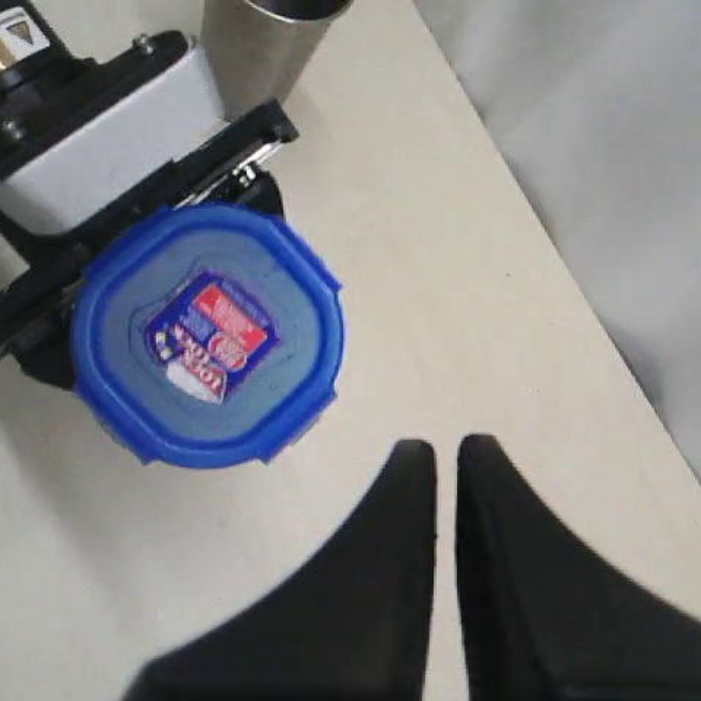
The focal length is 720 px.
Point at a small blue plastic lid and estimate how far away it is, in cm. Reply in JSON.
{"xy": [209, 322], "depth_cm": 21.9}
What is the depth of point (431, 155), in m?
0.58
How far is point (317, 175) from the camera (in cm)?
53.0
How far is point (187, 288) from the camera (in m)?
0.22
